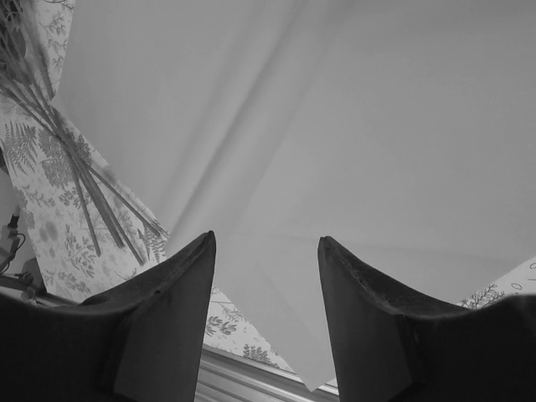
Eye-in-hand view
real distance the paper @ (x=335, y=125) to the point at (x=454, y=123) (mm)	92
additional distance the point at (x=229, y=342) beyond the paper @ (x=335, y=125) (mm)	151
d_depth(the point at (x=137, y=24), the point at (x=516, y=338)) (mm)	335
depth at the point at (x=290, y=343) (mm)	382
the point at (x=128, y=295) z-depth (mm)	79
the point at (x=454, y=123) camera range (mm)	241
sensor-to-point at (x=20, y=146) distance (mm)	589
